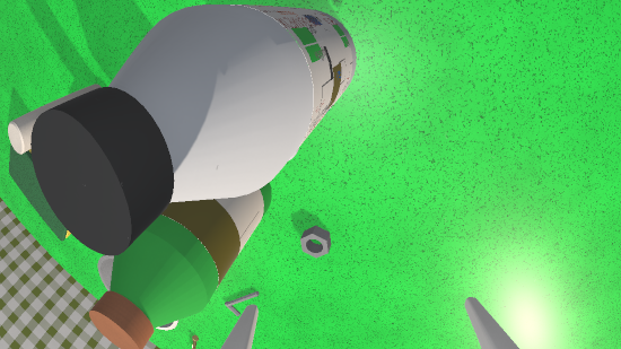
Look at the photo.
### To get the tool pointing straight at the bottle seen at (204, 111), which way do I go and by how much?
Adjust 3.8 cm left and 8.7 cm up.

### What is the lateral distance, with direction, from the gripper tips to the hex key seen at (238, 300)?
Looks like 10.3 cm left.

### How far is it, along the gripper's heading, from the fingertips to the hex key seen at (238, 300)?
The hex key seen at (238, 300): 12.4 cm.

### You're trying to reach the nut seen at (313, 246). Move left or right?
I'd say left.

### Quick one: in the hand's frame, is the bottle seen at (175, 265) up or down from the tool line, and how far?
1.1 cm up.

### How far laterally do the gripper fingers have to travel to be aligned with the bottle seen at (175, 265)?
It's 8.4 cm left.

